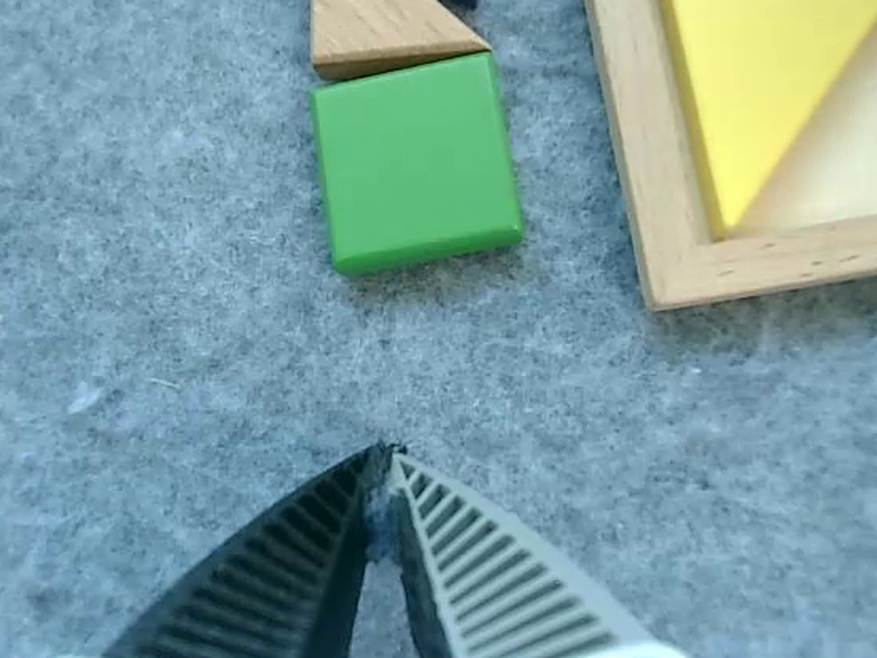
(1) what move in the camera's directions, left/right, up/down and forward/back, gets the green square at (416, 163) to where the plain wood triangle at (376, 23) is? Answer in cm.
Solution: left by 0.7 / up by 2.6 / forward by 0.3
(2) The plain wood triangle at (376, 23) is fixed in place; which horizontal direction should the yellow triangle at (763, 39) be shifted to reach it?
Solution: left
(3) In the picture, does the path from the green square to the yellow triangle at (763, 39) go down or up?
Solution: up
